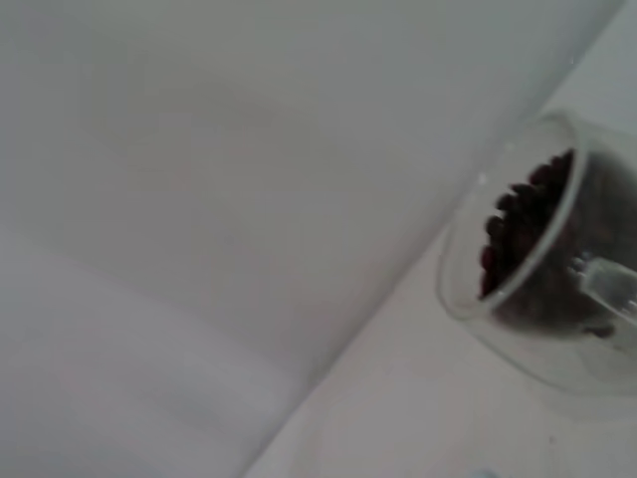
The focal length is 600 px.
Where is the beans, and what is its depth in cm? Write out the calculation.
Pixel: (523, 224)
Opposite edges: (557, 156), (557, 337)
Apparent span = 337 - 156 = 181 px
Actual span ≈ 7.2 cm
Distance = focal length × actual span / apparent span = 600 × 7.2 / 181 = 23.9 cm
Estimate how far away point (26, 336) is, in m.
0.647
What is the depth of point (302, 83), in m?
0.483
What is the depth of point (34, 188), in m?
0.549
